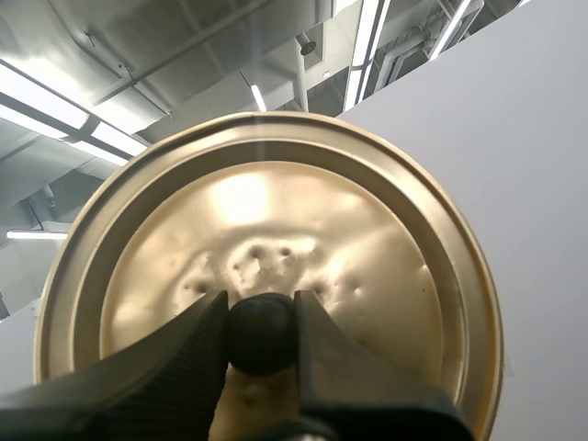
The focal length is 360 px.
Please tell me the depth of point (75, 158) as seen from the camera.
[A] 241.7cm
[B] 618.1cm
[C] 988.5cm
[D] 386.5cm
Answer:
A
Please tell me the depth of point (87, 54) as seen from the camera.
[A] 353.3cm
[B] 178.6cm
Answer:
B
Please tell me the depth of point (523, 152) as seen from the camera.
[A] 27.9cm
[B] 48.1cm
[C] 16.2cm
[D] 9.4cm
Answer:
B
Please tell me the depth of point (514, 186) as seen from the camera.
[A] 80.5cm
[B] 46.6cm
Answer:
B
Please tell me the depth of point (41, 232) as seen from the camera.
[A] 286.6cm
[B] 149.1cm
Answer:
A
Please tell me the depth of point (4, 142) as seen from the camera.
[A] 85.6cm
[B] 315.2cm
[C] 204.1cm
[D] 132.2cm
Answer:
C
